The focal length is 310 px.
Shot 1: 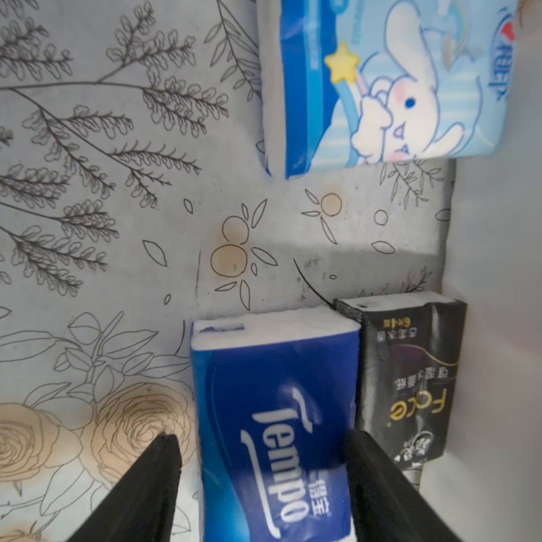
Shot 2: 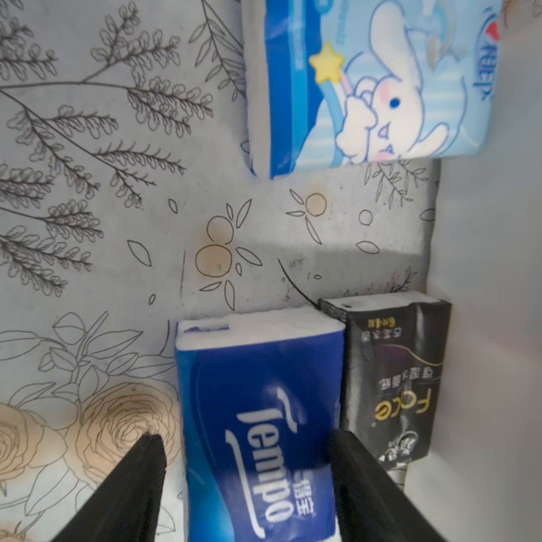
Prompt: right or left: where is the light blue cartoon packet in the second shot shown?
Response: right

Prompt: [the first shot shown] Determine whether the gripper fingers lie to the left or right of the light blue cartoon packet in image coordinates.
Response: left

